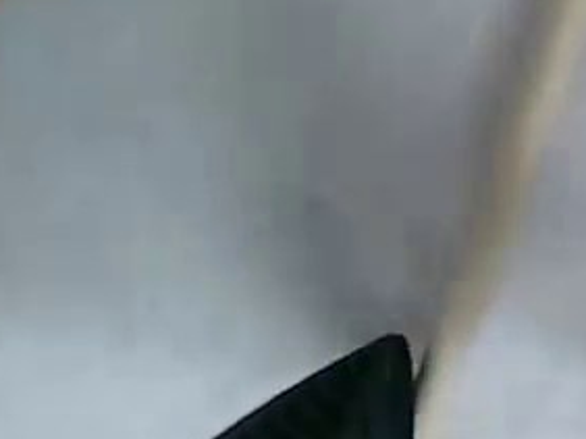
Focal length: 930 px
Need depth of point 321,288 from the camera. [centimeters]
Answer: ~13.7 centimeters
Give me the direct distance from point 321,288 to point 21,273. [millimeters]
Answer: ~41 millimeters
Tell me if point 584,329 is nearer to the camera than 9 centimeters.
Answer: no
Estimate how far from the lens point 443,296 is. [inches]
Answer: ~5.4 inches
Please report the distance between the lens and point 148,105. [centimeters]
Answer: ~12.8 centimeters
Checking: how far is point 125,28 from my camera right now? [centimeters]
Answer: ~12.4 centimeters
